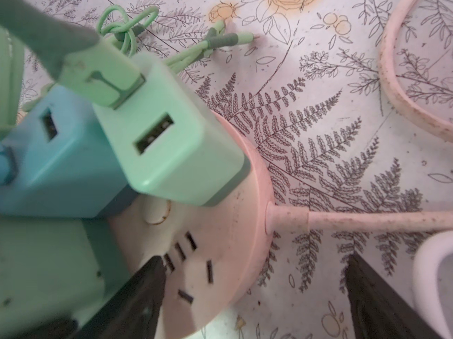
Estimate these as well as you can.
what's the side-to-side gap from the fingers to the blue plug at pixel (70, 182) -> Looks like 6.2 centimeters to the left.
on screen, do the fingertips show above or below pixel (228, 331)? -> The fingertips appear above pixel (228, 331) in the frame.
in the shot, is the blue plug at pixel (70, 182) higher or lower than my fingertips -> The blue plug at pixel (70, 182) is higher in the shot.
